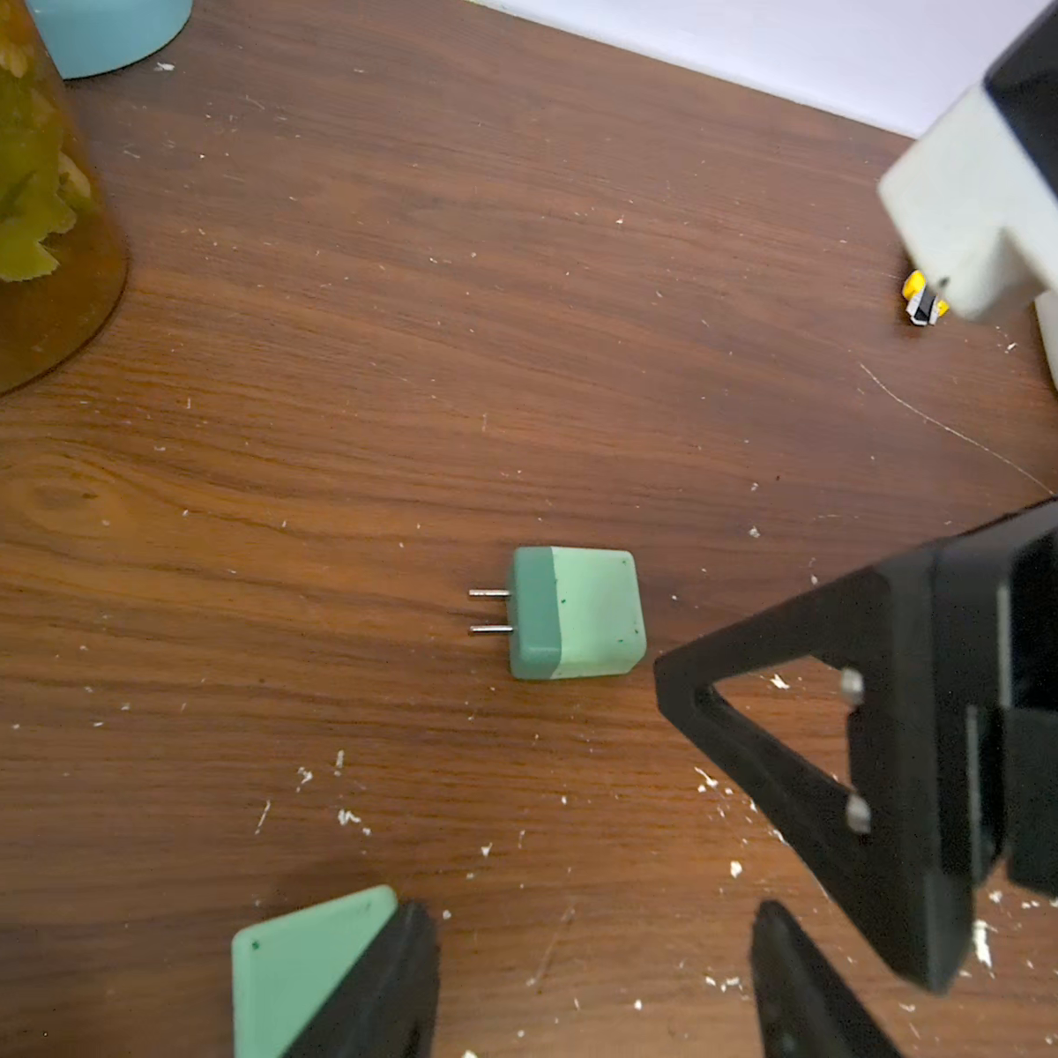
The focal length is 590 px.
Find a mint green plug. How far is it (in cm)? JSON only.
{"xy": [575, 600], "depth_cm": 21.0}
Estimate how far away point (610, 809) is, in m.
0.21
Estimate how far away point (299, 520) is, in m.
0.23
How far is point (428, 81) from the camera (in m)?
0.35
